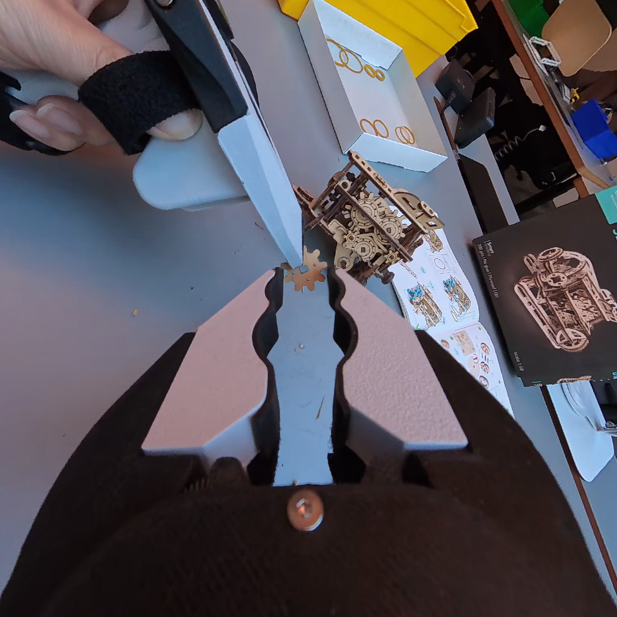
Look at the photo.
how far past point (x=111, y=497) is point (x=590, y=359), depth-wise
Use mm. 277
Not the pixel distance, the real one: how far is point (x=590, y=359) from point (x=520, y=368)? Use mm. 66
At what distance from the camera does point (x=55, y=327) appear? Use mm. 156
